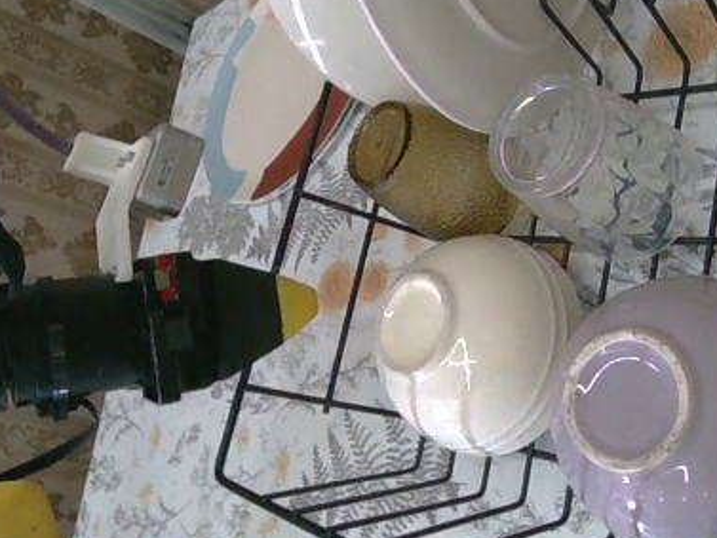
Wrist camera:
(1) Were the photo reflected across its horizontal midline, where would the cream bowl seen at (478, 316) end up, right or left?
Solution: right
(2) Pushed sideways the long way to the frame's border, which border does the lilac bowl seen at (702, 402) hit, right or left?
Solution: left
